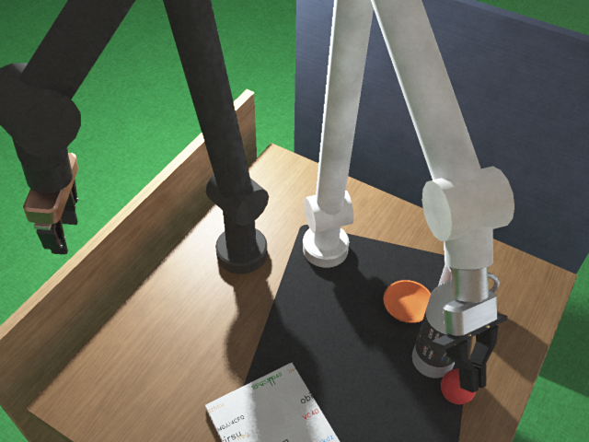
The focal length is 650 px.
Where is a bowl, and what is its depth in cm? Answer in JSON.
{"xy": [407, 300], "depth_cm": 126.2}
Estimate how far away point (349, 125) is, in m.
1.032
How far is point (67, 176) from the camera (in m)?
0.847
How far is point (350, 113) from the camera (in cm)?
101.0
